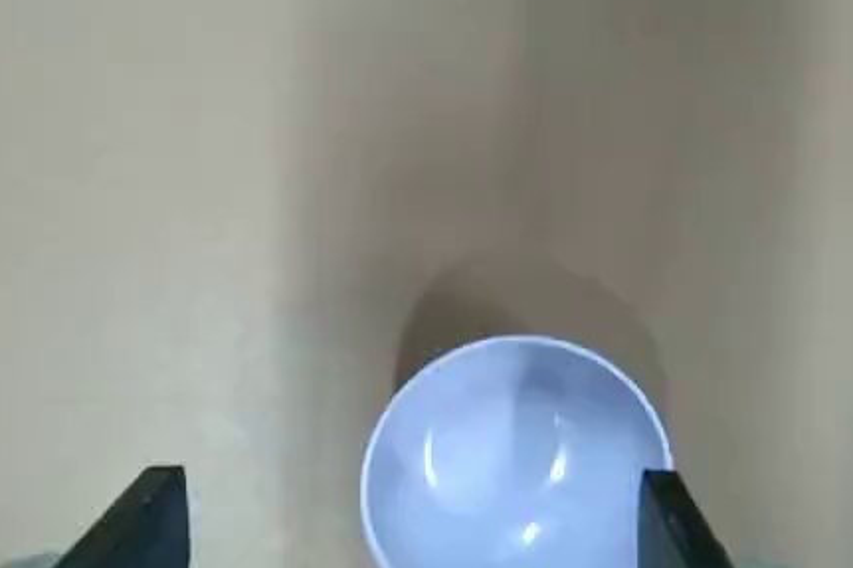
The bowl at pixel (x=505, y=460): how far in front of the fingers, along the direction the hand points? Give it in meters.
Approx. 0.211 m
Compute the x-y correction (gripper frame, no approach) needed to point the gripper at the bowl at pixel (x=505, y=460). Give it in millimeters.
Right by 28 mm; down by 88 mm
